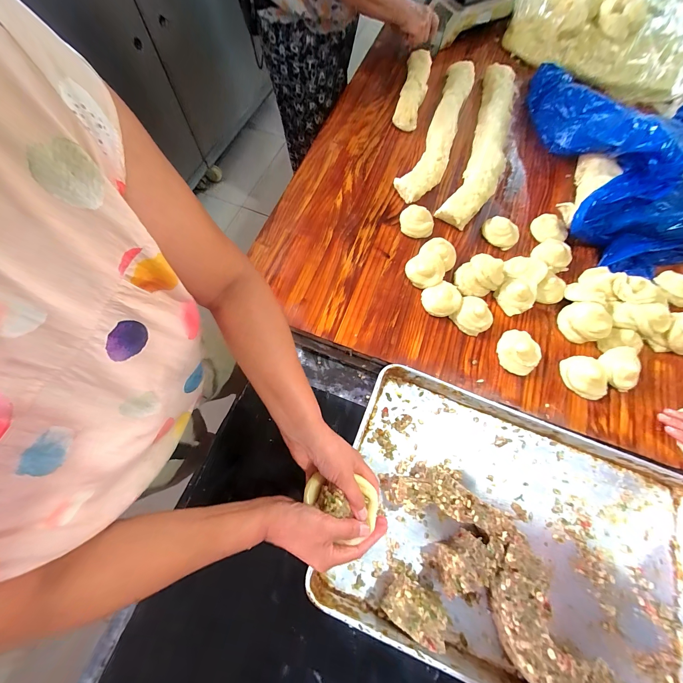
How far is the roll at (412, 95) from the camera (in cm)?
83.2
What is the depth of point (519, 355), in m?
0.56
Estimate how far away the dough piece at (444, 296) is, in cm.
61.0
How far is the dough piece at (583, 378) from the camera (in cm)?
56.6
